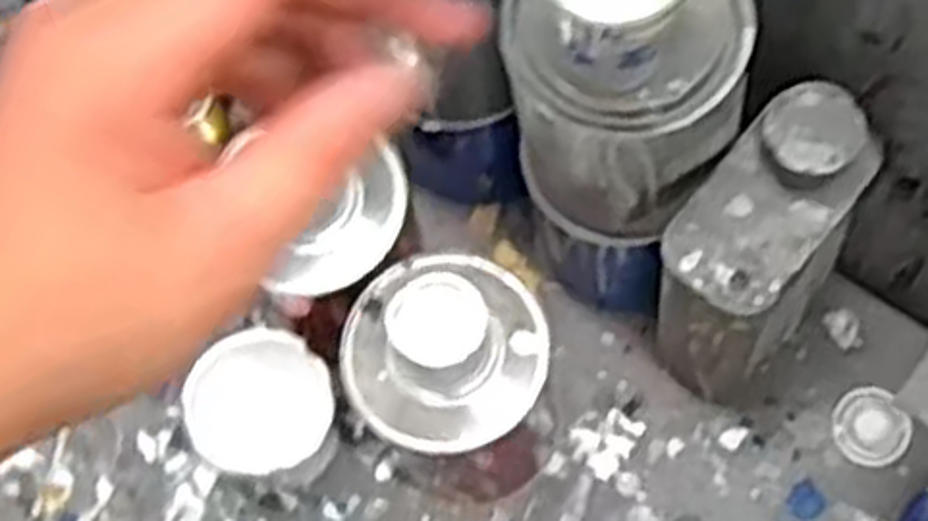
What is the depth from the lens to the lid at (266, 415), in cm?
69.4
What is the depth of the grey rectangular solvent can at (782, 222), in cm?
68.7
